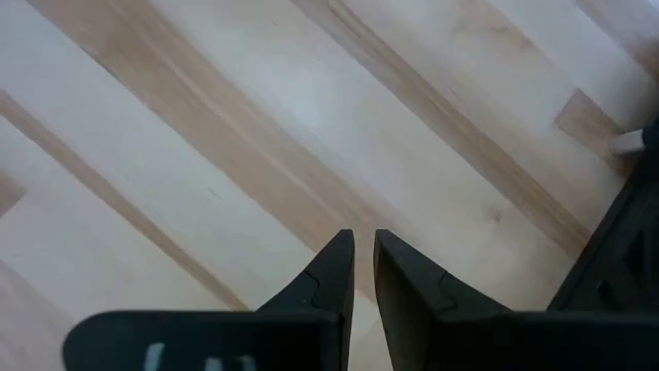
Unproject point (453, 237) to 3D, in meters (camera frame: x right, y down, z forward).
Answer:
(0.063, 0.027, 0.175)

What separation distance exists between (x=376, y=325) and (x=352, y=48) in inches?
5.58

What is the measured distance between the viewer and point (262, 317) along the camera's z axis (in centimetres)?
3.4

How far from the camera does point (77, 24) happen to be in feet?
0.504

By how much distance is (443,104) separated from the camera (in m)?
0.182

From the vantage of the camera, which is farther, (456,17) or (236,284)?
(456,17)

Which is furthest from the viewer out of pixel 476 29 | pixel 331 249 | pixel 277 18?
pixel 476 29

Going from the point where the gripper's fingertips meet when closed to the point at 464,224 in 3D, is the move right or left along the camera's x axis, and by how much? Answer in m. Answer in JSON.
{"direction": "right", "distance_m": 0.059}

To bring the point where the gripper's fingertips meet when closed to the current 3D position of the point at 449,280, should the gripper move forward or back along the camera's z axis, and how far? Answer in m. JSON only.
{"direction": "back", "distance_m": 0.039}

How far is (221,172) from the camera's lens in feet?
0.517

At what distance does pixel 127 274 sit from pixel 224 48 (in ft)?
0.376

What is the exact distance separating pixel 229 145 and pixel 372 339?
11.6 cm

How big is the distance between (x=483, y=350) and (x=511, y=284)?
0.511 feet

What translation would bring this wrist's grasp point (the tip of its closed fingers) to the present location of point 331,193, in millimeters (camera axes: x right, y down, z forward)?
(-12, -15, 57)

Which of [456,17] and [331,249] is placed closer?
[331,249]

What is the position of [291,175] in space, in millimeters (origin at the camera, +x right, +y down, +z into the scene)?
(-21, -5, 164)

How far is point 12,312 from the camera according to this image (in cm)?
13.7

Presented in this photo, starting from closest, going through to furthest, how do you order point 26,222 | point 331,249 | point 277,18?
point 331,249 < point 26,222 < point 277,18

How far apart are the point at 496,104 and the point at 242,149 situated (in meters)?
0.142

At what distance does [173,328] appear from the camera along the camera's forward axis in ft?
0.110

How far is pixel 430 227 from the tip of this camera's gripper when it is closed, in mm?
75

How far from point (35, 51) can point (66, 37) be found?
0.046 feet

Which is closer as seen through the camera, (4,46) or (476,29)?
(4,46)

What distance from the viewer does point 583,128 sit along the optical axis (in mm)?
197

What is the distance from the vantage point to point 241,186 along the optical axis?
0.520ft

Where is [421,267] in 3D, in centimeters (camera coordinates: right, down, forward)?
(2.0, 1.9, 7.6)

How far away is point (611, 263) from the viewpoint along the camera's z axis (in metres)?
0.169
